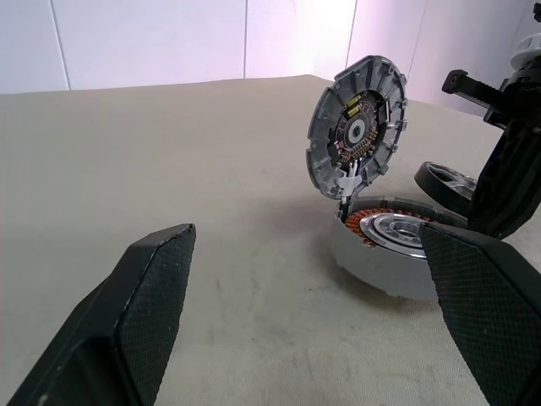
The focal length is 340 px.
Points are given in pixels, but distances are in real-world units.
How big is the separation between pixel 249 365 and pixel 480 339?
0.356ft

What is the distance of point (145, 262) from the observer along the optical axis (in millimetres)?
71

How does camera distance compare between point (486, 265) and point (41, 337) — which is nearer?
point (486, 265)

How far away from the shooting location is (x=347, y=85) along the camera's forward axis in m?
0.181

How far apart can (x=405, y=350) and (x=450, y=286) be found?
97 millimetres

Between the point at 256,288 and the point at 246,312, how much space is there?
0.019 metres

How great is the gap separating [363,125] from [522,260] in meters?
0.149

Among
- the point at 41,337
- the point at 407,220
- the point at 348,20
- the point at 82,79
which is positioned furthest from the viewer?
the point at 348,20

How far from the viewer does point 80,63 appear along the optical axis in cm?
61.7

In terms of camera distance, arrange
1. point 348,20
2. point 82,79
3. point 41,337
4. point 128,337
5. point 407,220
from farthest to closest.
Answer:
point 348,20 → point 82,79 → point 407,220 → point 41,337 → point 128,337

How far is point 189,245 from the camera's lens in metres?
0.096

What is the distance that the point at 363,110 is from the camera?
0.200 metres

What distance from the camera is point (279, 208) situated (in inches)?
10.85

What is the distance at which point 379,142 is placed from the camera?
21.9 cm

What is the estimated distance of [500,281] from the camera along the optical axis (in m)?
0.068

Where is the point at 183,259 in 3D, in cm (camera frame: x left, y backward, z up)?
(2.4, -9.1, -1.5)

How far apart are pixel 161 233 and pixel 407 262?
5.70 inches

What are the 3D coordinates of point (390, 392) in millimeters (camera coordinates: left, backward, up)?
(-53, -147, -83)

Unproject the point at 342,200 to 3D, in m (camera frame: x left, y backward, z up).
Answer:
(-0.047, -0.220, 0.004)

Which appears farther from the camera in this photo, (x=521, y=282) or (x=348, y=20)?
(x=348, y=20)

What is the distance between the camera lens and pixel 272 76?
0.862 meters

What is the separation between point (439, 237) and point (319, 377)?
95mm

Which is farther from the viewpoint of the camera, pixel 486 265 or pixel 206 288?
pixel 206 288
